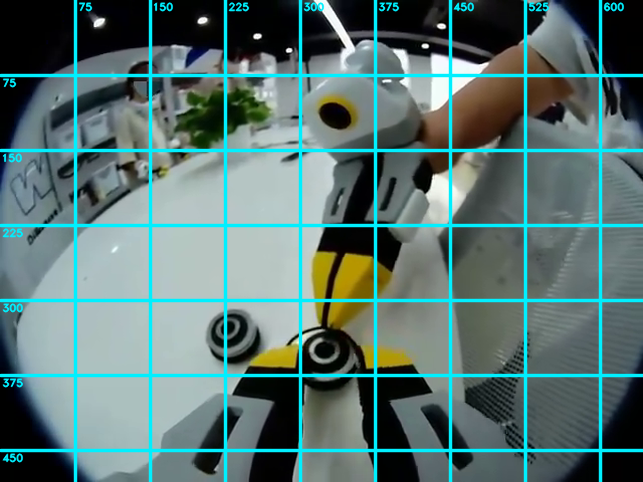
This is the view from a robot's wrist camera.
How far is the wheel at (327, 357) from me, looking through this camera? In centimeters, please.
11.8 cm.
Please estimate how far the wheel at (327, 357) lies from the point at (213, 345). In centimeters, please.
Close to 8.3 cm.
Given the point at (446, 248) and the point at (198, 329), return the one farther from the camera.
The point at (446, 248).
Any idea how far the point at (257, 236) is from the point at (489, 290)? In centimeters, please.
I'd say 147.8 cm.
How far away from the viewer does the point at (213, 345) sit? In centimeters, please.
It's roughly 12.7 cm from the lens.
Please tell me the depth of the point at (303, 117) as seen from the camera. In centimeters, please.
13.5 cm or so.
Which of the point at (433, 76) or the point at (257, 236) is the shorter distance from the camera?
The point at (257, 236), I think.
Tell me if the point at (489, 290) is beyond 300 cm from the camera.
No.
